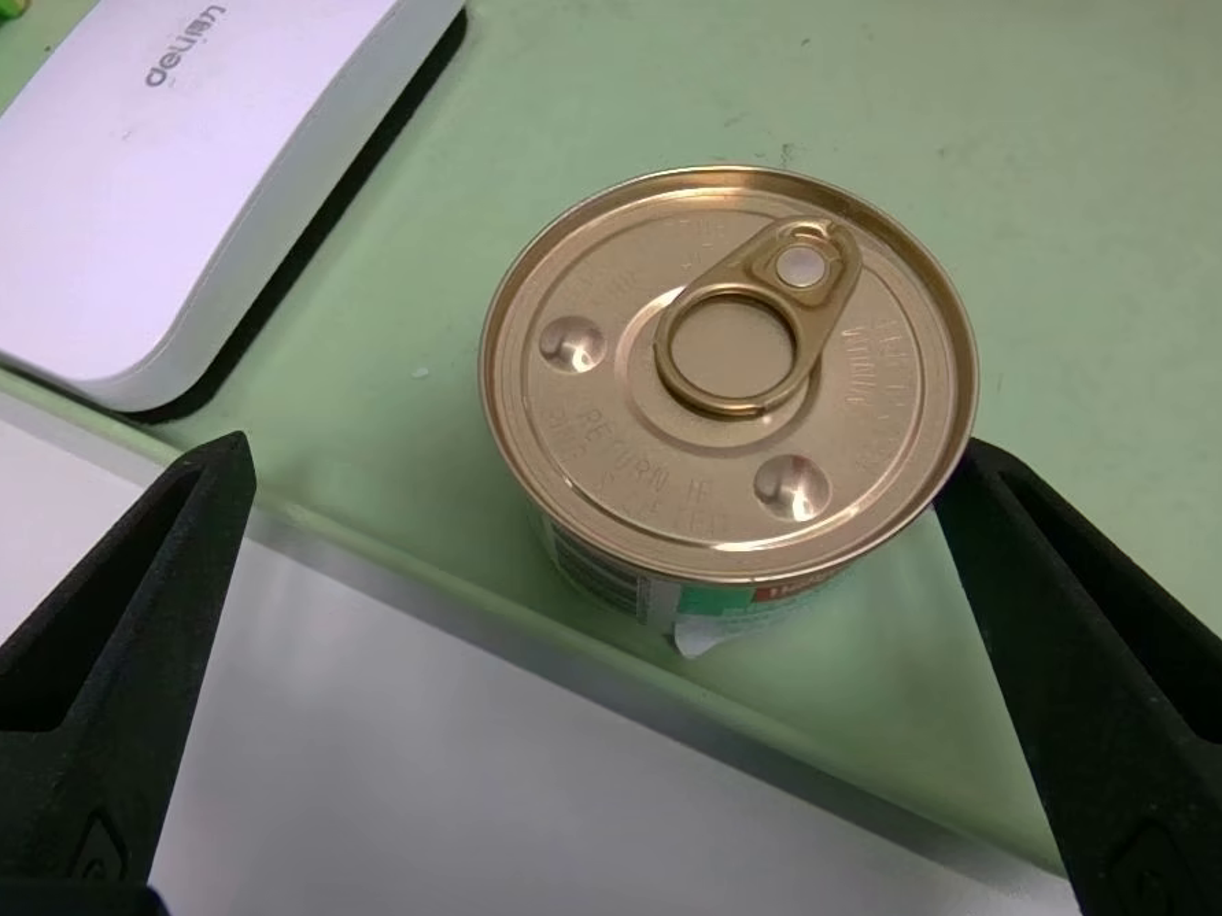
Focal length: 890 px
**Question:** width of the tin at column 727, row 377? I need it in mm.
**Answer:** approx. 62 millimetres

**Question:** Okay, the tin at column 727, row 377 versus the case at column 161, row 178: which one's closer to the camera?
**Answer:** the tin

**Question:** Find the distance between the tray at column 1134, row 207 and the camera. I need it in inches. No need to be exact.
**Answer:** approx. 6 inches

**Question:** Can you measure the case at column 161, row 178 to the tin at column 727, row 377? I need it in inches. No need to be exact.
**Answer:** approx. 4 inches

